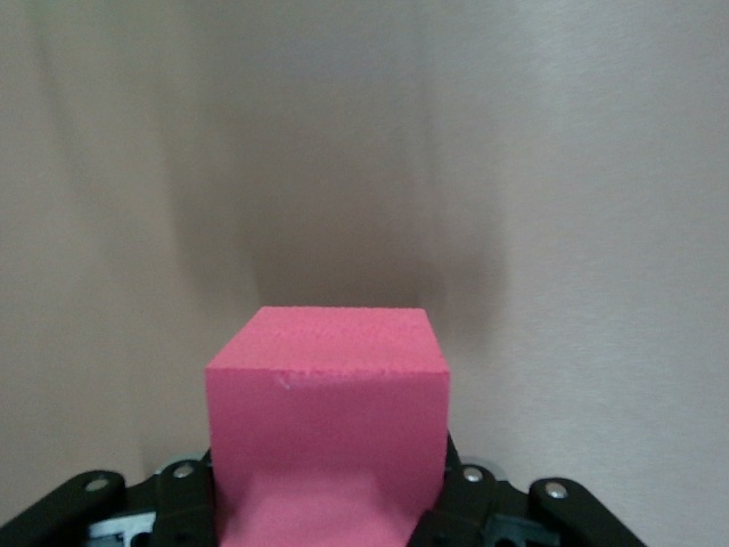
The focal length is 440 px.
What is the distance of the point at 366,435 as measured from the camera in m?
0.108

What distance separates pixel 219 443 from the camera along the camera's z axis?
0.109 metres

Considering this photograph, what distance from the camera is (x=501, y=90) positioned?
169 millimetres

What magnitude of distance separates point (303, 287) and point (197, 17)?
128 millimetres

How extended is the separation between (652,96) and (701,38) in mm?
22

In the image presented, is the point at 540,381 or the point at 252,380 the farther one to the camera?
the point at 540,381

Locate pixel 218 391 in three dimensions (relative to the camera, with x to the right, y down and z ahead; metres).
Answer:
(-0.036, 0.027, 0.106)

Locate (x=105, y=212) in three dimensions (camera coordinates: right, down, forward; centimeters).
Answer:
(-13.1, -3.3, 21.9)

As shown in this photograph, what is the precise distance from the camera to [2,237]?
0.236 m

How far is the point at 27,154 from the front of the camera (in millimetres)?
225

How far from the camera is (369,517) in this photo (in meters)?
0.112

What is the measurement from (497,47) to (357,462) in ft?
0.509

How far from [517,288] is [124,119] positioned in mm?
196

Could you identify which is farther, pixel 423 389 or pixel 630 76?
pixel 630 76

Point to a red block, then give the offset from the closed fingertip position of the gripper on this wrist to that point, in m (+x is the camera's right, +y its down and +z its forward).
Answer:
(327, 423), offset (0.000, -0.027, -0.057)

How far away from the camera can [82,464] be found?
9.70 inches

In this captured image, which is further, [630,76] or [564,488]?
[630,76]

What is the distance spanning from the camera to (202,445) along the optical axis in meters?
0.225
